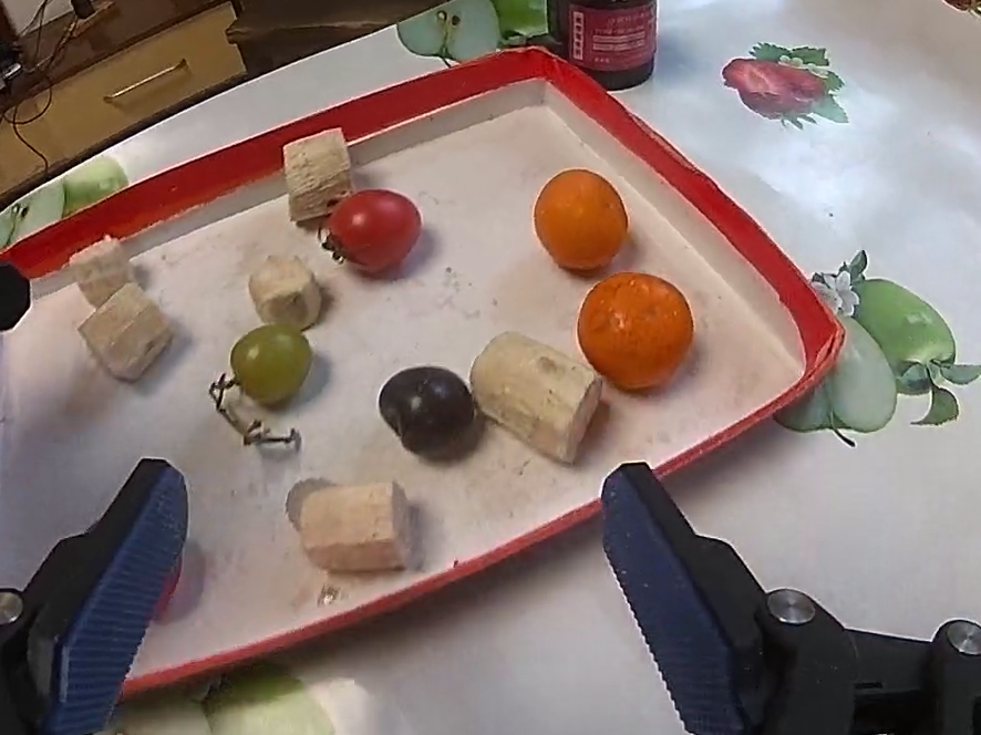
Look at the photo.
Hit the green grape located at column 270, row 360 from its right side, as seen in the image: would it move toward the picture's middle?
No.

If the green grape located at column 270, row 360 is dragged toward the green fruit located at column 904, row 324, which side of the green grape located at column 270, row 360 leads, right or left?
Right.

